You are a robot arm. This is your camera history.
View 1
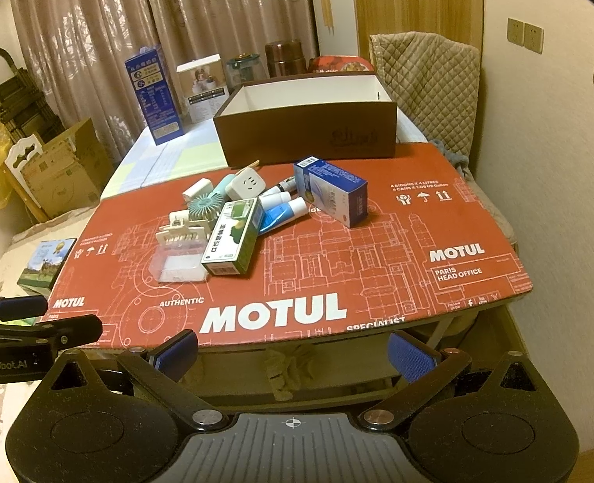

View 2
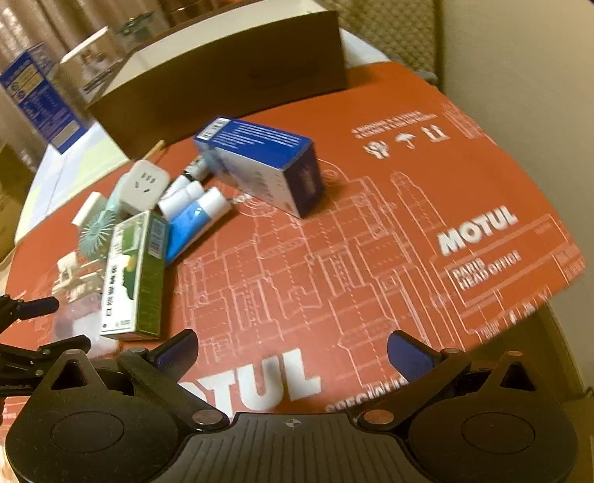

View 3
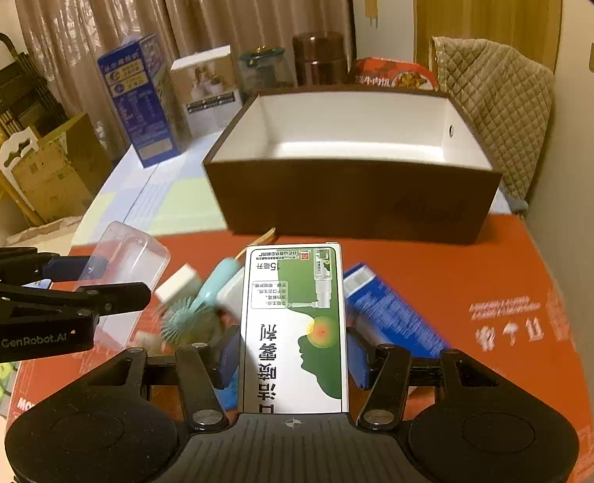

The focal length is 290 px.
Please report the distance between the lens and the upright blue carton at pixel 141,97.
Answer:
46 cm
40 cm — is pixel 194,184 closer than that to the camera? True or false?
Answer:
False
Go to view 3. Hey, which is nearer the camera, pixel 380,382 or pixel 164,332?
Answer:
Pixel 380,382
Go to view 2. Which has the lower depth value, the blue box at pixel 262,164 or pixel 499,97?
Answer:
The blue box at pixel 262,164
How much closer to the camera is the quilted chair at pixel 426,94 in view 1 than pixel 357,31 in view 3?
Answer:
25 cm
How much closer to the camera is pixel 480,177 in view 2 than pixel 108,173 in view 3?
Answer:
92 cm
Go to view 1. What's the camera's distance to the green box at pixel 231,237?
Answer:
38 cm
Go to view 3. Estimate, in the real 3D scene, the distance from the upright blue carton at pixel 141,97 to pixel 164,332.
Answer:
45 cm
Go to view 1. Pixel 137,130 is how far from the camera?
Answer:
167 cm
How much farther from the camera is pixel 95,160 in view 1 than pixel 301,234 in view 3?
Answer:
79 cm
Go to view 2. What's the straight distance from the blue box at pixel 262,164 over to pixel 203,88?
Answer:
19 cm
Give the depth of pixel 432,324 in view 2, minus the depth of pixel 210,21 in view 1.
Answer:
-110 cm
